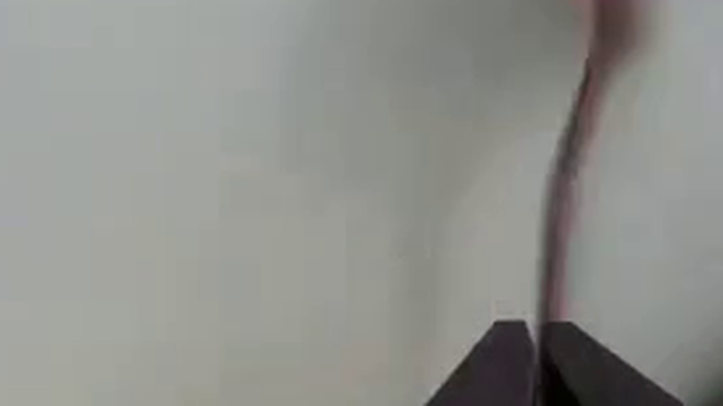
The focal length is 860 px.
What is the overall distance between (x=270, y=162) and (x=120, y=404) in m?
0.050

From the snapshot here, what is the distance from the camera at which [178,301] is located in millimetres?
157

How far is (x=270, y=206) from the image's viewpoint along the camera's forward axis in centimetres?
15.7

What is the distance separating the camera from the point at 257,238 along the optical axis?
0.156 m

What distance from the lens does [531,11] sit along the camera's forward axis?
0.497 feet

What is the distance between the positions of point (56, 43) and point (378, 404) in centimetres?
9.5

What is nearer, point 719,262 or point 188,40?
point 719,262

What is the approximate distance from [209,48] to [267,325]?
0.054 m

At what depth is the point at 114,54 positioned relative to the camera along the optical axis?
0.172 m

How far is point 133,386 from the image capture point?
0.512ft

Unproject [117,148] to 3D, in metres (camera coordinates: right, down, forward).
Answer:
(-0.045, -0.010, 0.168)

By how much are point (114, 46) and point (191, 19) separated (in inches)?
0.63

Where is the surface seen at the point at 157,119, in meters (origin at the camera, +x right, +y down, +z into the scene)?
(-0.037, -0.015, 0.167)

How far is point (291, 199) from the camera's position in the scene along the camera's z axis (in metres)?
0.156

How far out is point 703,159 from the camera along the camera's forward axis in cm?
13.8

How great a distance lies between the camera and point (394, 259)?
0.148m

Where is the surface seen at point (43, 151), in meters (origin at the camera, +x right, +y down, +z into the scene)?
(-0.059, -0.010, 0.172)

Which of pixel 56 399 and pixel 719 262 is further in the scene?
pixel 56 399

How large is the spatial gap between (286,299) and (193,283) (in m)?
0.017
